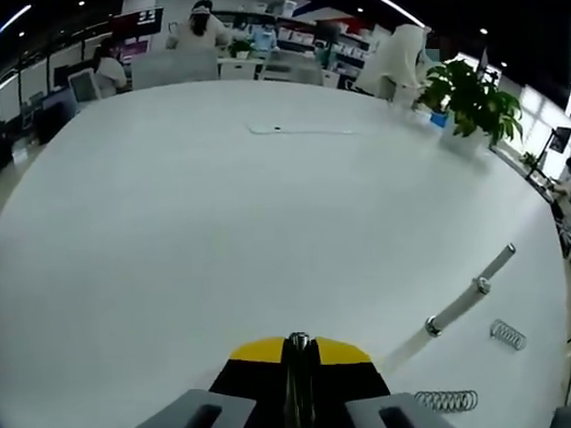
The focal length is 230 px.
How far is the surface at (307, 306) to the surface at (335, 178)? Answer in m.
0.177 meters
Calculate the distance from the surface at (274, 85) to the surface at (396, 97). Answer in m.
0.482 meters
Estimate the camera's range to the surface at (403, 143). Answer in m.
0.485 meters
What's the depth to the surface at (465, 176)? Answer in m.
0.427 meters
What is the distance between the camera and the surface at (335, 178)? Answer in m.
0.276 meters
